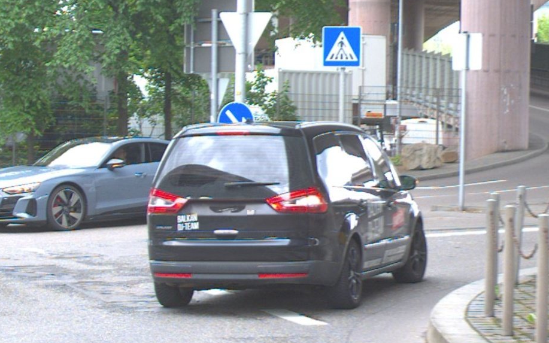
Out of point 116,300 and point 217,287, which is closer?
point 217,287

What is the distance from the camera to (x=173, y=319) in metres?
18.1

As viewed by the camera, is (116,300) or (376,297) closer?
(376,297)

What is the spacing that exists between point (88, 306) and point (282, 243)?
96.2 inches

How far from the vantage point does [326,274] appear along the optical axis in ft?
58.0

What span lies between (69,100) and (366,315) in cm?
3504

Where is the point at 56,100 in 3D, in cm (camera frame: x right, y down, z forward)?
(-547, -176, 5160)

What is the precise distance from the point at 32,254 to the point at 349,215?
362 inches

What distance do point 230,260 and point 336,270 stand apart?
936 mm

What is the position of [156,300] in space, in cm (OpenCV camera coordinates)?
(-114, 124, 1978)

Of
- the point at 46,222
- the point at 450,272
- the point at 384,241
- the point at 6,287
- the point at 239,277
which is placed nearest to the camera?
the point at 239,277

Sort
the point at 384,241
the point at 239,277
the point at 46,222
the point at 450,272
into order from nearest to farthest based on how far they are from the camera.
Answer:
the point at 239,277 → the point at 384,241 → the point at 450,272 → the point at 46,222

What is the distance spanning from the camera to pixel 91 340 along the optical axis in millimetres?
16332

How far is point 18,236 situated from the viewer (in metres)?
30.4

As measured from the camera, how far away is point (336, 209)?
1789 centimetres

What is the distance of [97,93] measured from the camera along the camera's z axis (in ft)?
156

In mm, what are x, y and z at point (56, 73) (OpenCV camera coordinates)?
(-5056, -2246, 47607)

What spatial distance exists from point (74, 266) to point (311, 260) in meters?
7.07

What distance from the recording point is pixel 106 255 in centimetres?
2615

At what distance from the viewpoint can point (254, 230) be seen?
1784 centimetres

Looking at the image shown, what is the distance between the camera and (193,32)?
156ft

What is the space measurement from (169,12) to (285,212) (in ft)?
99.1

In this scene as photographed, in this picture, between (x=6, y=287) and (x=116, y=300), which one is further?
(x=6, y=287)
